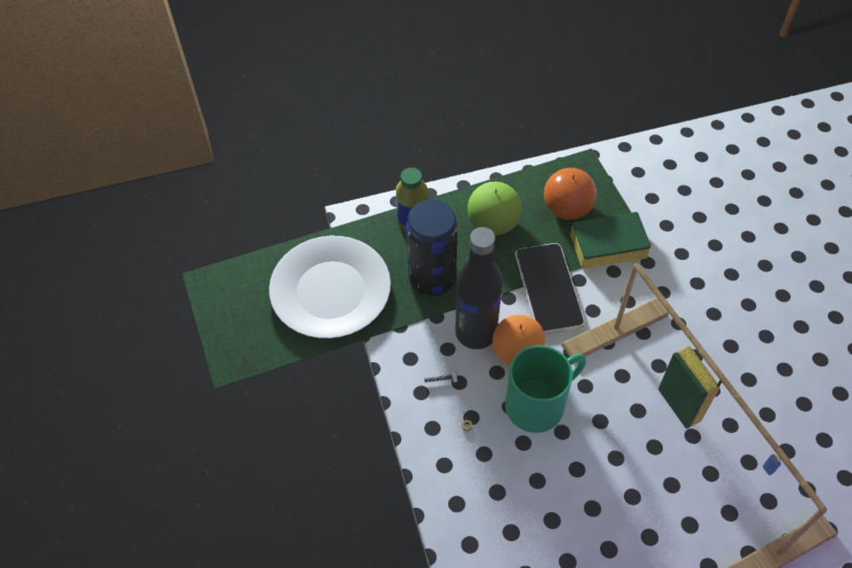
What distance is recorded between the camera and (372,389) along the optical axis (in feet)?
7.217

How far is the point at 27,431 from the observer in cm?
215.2

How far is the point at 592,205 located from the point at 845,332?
400mm

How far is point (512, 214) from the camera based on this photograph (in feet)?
4.522

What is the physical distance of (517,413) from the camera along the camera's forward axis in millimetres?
1227

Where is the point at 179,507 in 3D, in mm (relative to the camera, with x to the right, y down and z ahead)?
(-538, 488, 2052)

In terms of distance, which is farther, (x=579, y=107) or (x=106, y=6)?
(x=579, y=107)

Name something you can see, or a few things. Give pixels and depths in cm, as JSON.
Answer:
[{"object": "sponge", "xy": [610, 240], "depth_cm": 138.1}]

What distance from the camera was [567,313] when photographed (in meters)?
1.342

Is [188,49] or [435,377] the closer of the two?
[435,377]

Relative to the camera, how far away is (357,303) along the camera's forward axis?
1.361 metres

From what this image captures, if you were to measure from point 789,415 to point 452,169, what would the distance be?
1.440m

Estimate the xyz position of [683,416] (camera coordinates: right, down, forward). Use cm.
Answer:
(32.7, 16.8, 119.1)

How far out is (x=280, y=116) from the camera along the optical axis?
266.5cm

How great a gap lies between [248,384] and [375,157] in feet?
2.450

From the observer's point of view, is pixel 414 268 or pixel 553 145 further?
pixel 553 145

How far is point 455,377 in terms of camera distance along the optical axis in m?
1.285

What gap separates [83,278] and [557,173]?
144.7 cm
